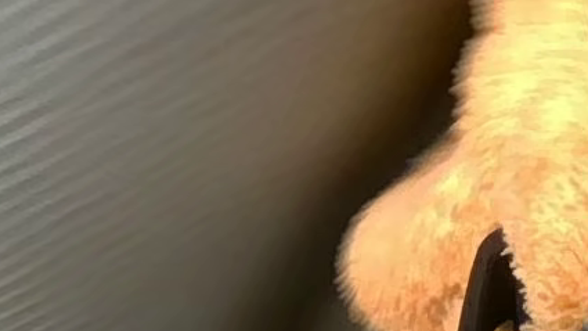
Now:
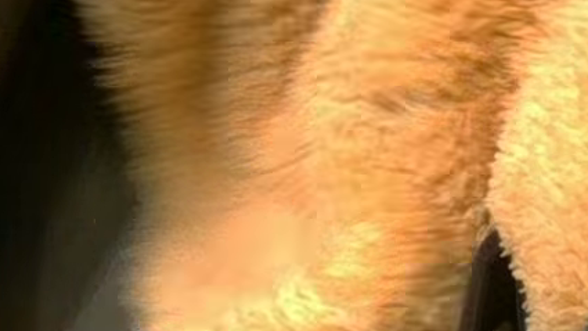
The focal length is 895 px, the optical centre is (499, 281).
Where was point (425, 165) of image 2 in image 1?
out of view
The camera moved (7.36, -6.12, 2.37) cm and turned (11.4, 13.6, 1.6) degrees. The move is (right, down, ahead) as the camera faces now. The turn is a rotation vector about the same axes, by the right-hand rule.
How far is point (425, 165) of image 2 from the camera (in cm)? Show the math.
Match in image 1: out of view, so can't triangulate
Depth ≈ 12.6 cm
